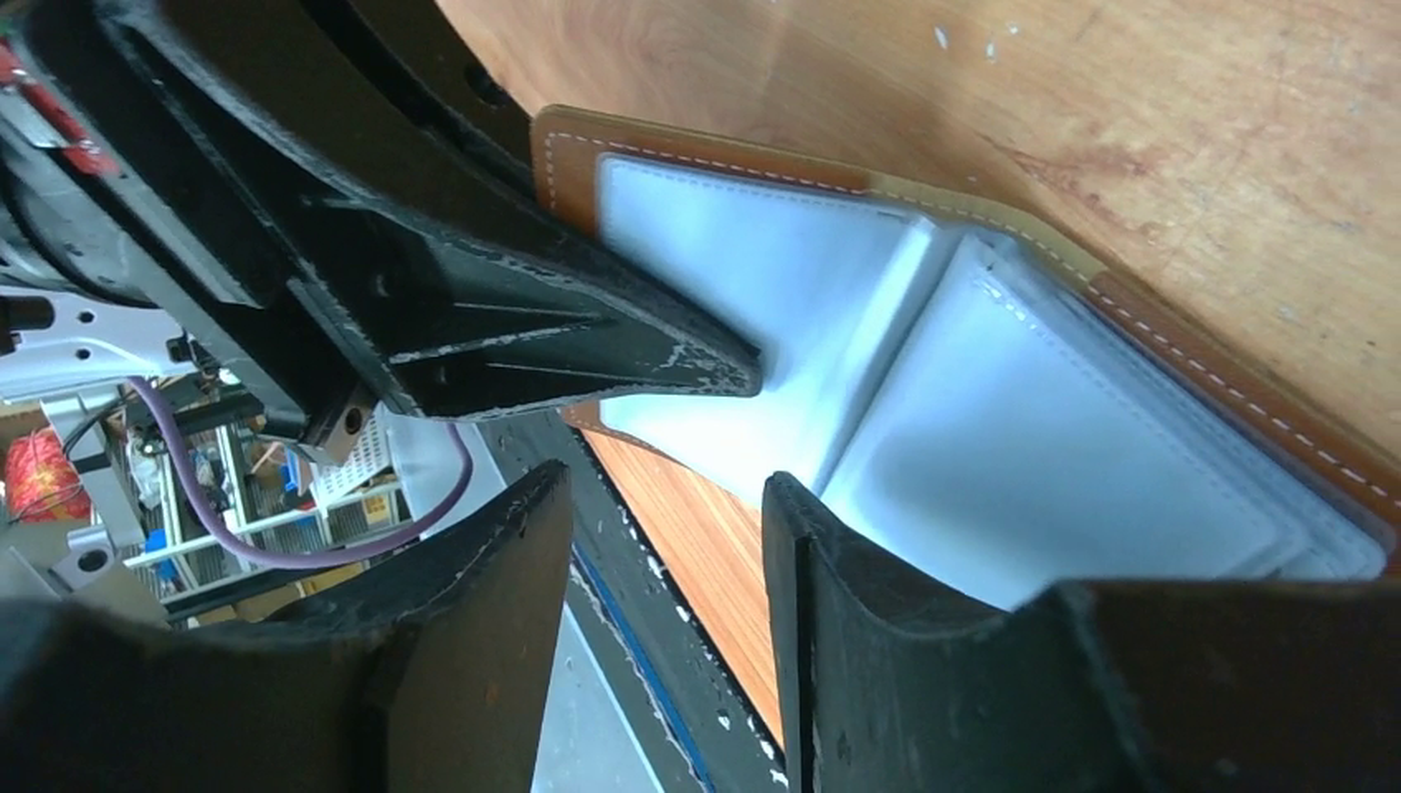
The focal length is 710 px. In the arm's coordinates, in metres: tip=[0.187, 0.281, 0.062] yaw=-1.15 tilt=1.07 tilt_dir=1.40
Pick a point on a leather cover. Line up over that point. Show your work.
Leather cover: pixel (1345, 470)
Going straight down, the gripper lands at: (835, 425)
Error right in the image ≈ 0.093 m
Error up in the image ≈ 0.027 m, ignoring height (the point only appears below the landing spot because of the viewpoint)
Image right, in the arm's axes = (cos(yaw), sin(yaw)) = (cos(-1.15), sin(-1.15)) = (0.408, -0.913)
Image up, in the arm's axes = (-sin(yaw), cos(yaw)) = (0.913, 0.408)
Move = error right × image right + error up × image up = 0.093 × (0.408, -0.913) + 0.027 × (0.913, 0.408) = (0.063, -0.074) m
New position = tip + move = (0.187, 0.281) + (0.063, -0.074) = (0.250, 0.207) m
Distance to move = √(0.063² + (-0.074)²) = 0.097 m
Lined up before moving (within 0.02 m)? 0.097 ≥ 0.02, so no
